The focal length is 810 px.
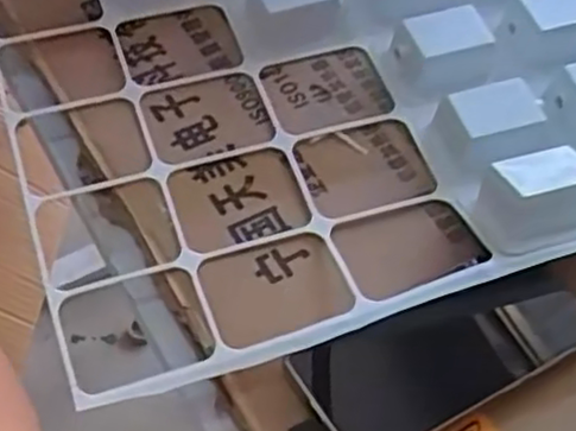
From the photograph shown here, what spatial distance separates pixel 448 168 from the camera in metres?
0.52

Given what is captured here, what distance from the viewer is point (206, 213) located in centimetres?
49.6

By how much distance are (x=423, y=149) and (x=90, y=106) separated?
21.9 cm

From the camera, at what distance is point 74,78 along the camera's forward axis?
0.56m

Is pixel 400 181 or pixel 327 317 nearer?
pixel 327 317

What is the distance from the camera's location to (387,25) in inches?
23.09

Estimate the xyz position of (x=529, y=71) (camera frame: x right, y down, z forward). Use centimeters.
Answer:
(15.9, -9.4, 57.1)

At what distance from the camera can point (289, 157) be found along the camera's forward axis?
20.59 inches

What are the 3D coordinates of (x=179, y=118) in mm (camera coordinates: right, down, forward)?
(-71, -62, 536)

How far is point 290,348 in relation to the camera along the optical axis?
0.43m

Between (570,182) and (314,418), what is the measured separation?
0.20 m

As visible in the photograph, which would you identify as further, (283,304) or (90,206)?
(90,206)

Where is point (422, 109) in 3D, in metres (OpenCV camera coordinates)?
(0.085, -0.066, 0.542)

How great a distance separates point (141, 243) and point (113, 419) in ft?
1.99

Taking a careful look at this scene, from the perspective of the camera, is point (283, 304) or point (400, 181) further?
point (400, 181)

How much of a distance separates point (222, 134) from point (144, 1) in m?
0.13

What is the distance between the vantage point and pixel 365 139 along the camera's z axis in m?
0.54

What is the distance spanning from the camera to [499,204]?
476 millimetres

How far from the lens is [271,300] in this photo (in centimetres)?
46.2

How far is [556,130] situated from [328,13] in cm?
16.7

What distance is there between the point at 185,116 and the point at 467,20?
0.20 metres
